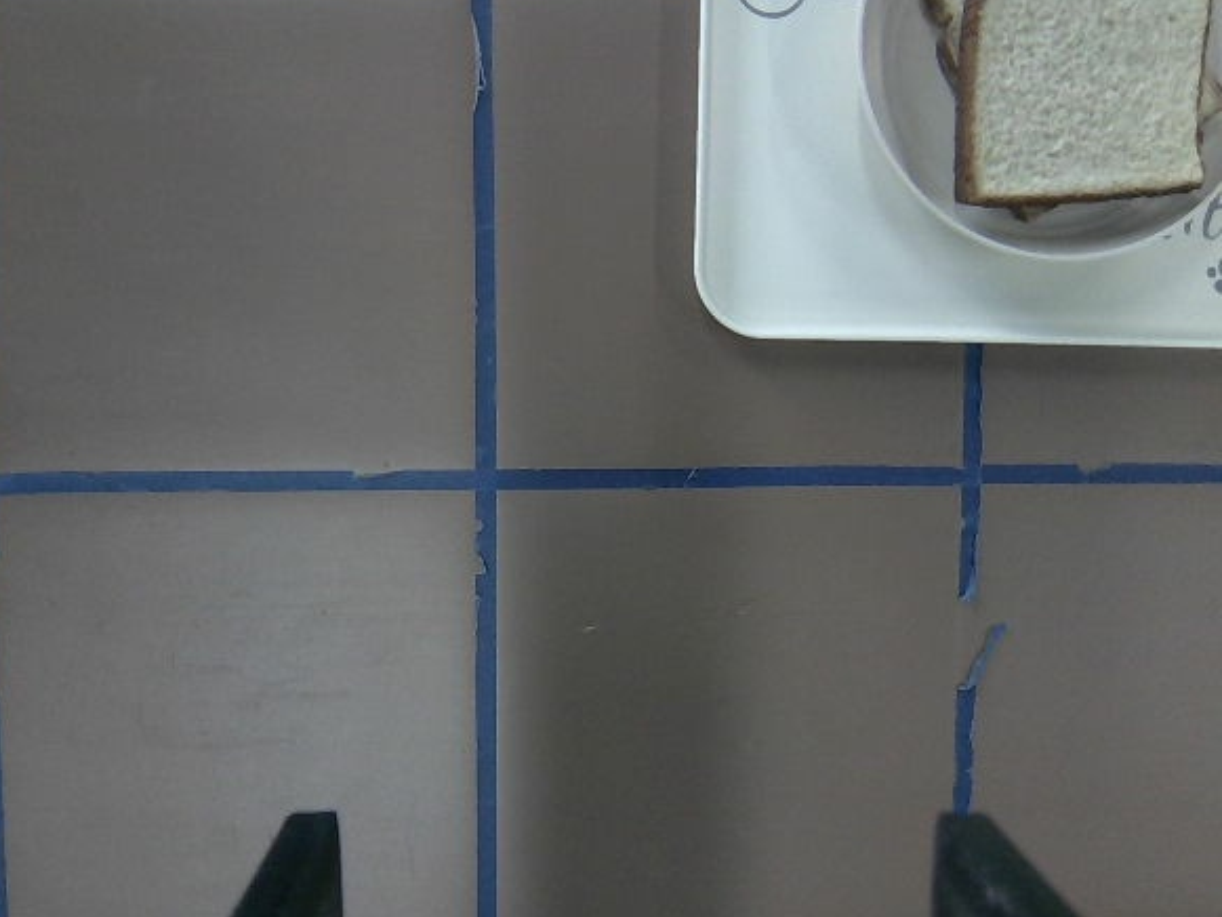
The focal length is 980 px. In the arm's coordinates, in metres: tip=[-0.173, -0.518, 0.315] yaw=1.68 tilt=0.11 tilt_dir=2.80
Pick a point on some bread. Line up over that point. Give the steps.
Bread: pixel (1080, 68)
Going straight down, the gripper lands at: (554, 596)
Offset right in the picture ≈ 0.242 m
Offset up in the picture ≈ 0.241 m
Picture right, in the arm's axes = (cos(yaw), sin(yaw)) = (cos(1.68), sin(1.68)) = (-0.109, 0.994)
Picture up, in the arm's axes = (-sin(yaw), cos(yaw)) = (-0.994, -0.109)
Move = offset right × picture right + offset up × picture up = 0.242 × (-0.109, 0.994) + 0.241 × (-0.994, -0.109) = (-0.266, 0.214) m
New position = tip + move = (-0.173, -0.518) + (-0.266, 0.214) = (-0.439, -0.304) m
Length of the move = √((-0.266)² + 0.214²) = 0.341 m
Lined up already (within 0.02 m)? 0.341 ≥ 0.02, so no
